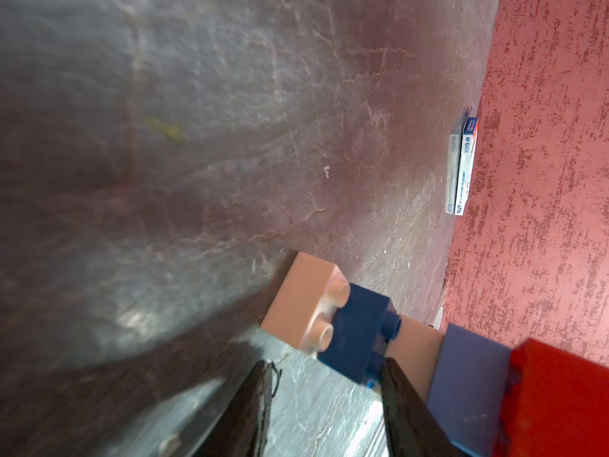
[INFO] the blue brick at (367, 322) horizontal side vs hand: right
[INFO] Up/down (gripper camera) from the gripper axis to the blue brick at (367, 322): up
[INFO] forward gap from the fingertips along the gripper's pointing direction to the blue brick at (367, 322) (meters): 0.01
